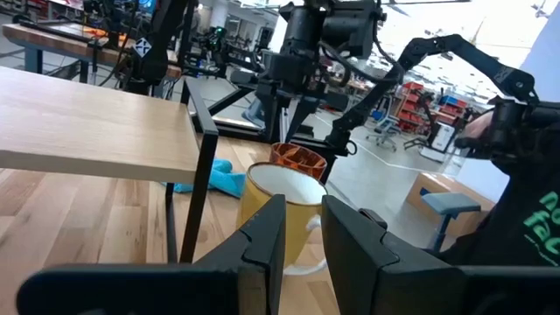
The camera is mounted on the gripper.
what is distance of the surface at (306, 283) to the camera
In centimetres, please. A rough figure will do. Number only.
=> 35
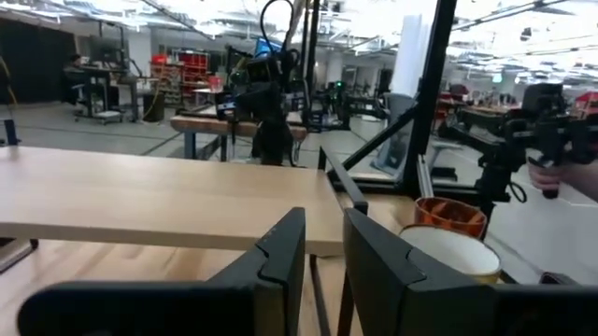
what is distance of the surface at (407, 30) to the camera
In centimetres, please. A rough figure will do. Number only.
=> 343
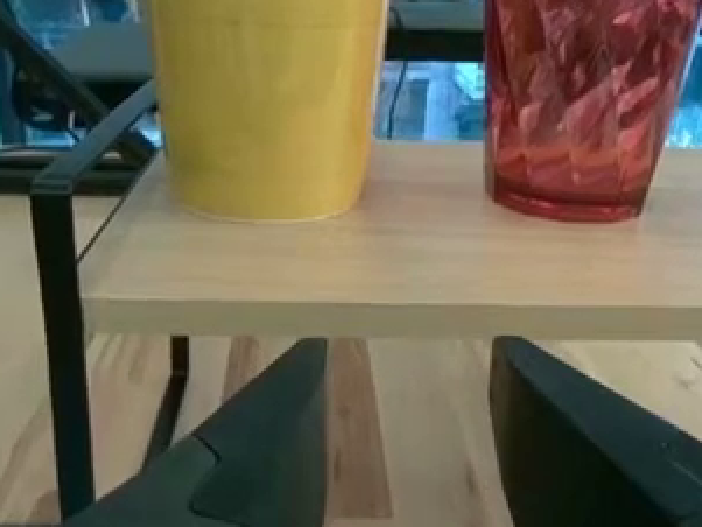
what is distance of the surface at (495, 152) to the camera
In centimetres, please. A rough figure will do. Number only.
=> 31
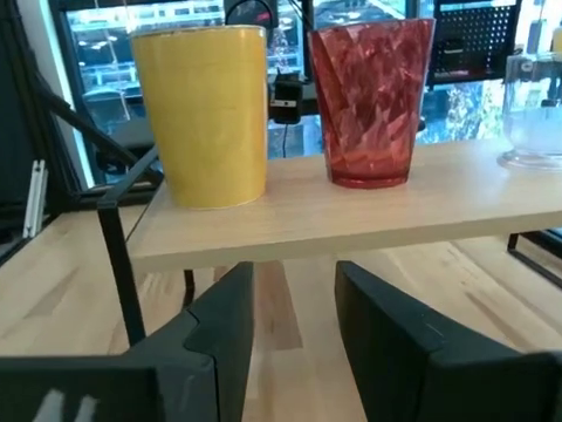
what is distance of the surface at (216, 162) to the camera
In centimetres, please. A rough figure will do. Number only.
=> 26
